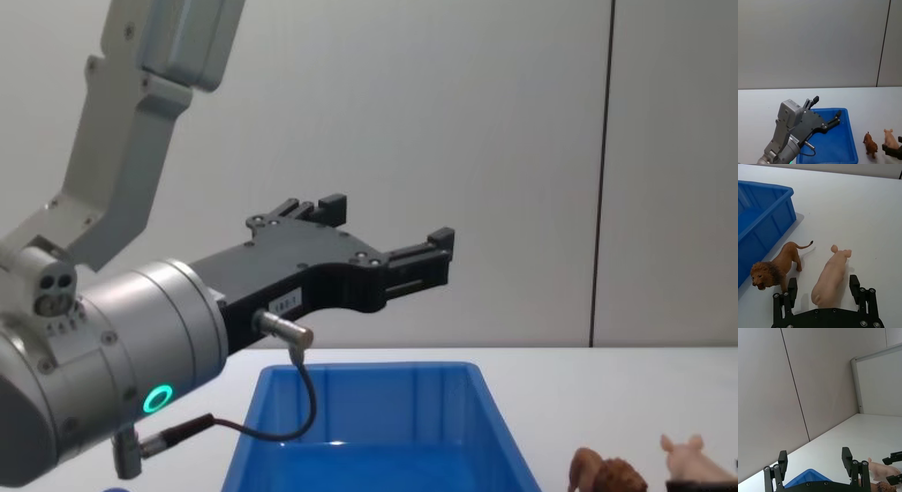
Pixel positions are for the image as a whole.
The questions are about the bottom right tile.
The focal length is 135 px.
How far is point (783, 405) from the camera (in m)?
0.575
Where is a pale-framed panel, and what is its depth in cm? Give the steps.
Pixel: (888, 386)
Endpoints: (883, 350), (883, 414)
Size in the image = 414 - 350 = 64 px
Actual size ≈ 33.2 cm
Distance from the camera = focal length × actual size / size in the image = 135 × 33.2 / 64 = 70.0 cm
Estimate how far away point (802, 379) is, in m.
0.616
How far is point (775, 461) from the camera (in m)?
0.566
